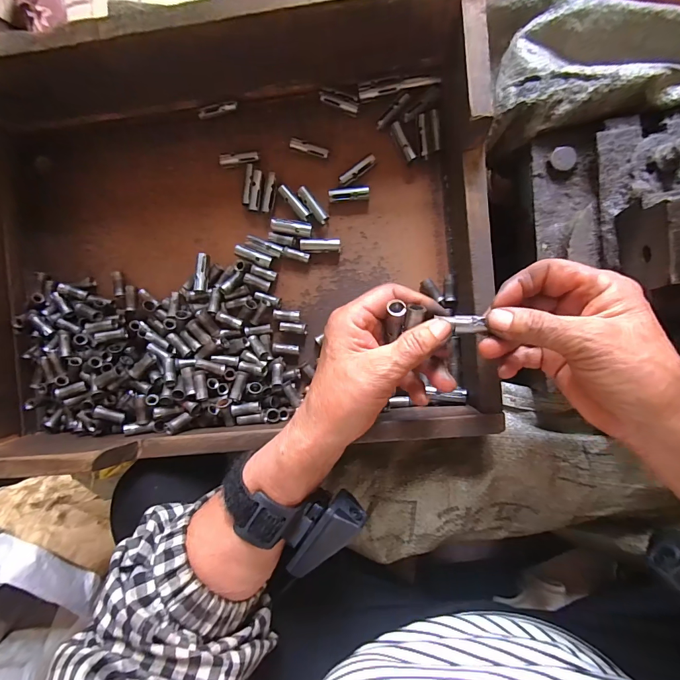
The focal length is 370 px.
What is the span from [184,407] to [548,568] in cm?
45.6

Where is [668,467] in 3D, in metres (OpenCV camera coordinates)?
(0.191, 0.075, 0.217)

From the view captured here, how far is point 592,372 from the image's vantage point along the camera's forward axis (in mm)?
209

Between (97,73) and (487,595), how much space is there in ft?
2.201

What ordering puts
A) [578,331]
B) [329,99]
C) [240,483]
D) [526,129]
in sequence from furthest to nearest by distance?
[329,99], [526,129], [240,483], [578,331]

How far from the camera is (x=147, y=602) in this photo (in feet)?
0.818

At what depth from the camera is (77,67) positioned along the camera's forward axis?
33.3 cm

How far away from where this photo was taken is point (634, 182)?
270mm

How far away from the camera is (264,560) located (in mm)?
275

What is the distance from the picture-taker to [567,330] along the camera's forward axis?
21.4 centimetres

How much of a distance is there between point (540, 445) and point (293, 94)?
38.7cm

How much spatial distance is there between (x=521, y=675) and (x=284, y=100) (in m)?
0.503

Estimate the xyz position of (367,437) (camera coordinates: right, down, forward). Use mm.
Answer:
(22, 78, 297)

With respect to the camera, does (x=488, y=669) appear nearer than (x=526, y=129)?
Yes

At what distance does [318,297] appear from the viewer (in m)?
0.354

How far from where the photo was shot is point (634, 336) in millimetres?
204

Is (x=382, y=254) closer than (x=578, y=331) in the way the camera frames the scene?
No

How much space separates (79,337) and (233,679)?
29.8 cm

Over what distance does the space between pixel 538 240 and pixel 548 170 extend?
5.5 cm

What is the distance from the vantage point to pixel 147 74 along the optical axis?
0.342 meters

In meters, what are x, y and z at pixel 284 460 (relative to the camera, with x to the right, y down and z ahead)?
(-0.037, 0.079, 0.245)

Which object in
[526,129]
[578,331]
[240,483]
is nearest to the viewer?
[578,331]

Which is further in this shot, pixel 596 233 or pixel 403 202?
pixel 403 202
